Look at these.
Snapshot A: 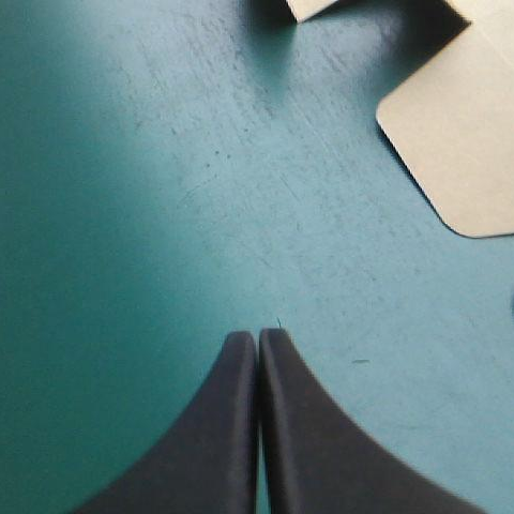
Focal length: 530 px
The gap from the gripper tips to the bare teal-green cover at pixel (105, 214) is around 288 millimeters.
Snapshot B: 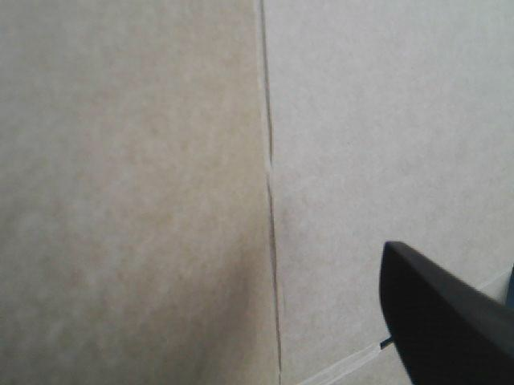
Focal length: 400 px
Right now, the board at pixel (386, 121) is 89 millimeters from the gripper tips.
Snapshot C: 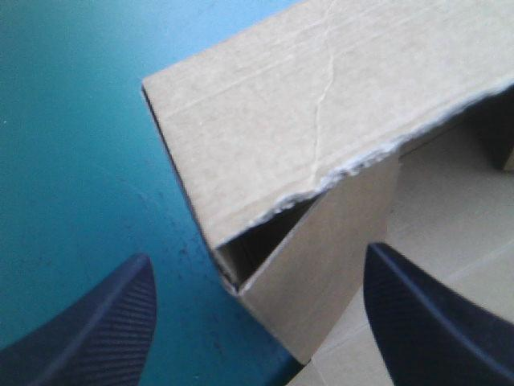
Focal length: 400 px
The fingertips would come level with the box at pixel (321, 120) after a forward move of 31 millimeters.
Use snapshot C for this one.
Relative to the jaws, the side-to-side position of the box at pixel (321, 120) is 22 millimeters to the right.
